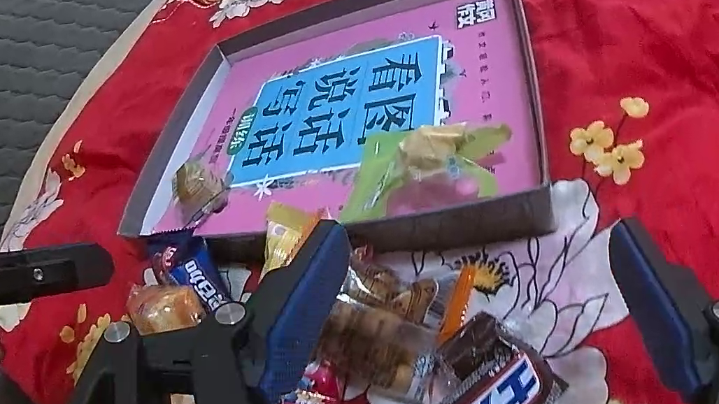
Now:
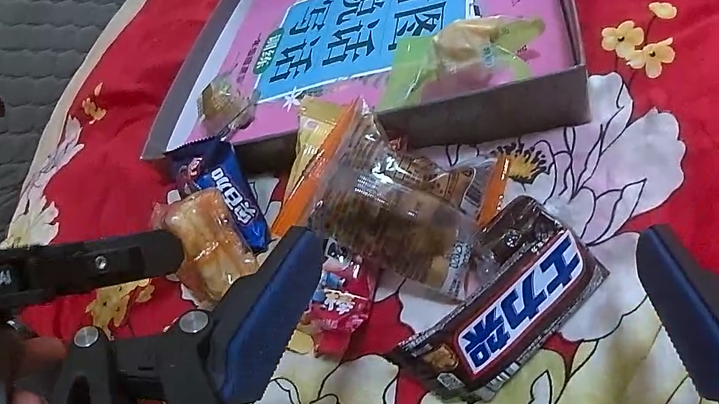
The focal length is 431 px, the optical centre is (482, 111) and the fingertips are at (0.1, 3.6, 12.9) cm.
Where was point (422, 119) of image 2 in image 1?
[387, 228]
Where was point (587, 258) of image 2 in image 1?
[545, 376]
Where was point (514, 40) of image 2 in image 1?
[480, 147]
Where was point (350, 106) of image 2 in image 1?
[316, 216]
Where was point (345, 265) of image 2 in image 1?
[315, 369]
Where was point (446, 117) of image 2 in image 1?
[411, 227]
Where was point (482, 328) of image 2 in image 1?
out of view
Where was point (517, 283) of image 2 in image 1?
[475, 403]
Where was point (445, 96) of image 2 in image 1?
[409, 210]
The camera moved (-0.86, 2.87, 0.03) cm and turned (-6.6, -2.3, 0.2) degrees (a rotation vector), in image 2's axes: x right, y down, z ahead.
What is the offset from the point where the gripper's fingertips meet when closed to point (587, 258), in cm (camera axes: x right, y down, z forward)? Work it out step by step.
Match in image 1: (545, 376)
Lens distortion: too large to triangulate
Estimated depth: about 14.3 cm
Right of the camera: about 3.7 cm
Down from the camera: about 5.2 cm
From the fingertips = (right, down, depth) - fingertips = (3.7, 5.2, 14.3) - (0.1, 3.6, 12.9) = (3.6, 1.6, 1.4) cm
Between the fingers? no
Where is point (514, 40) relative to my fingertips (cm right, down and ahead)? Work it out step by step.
Match in image 1: (480, 147)
Lens distortion: small
Without the rotation = (480, 147) rotated by (6.6, 2.3, -0.2) degrees = (497, 97)
Disparity in y = 97 - 40 = 57 px
Pixels from centre = 97 - 111 = -14 px
Depth = (focal length * move down - pixels from centre * move ahead) / disparity = (431 * 2.87 - (-14) * 0.03) / 57 = (1236.97 - (-0.42)) / 57 = 1237.39 / 57 = 21.7 cm
Right of the camera = (x - centre x) * depth / focal length = (514 - 482) * 21.7 / 431 = 1.6 cm
Down from the camera = (y - centre y) * depth / focal length = (40 - 111) * 21.7 / 431 = -3.6 cm
From the fingertips = (right, down, depth) - fingertips = (1.6, -3.6, 21.7) - (0.1, 3.6, 12.9) = (1.5, -7.2, 8.8) cm
Between the fingers? no
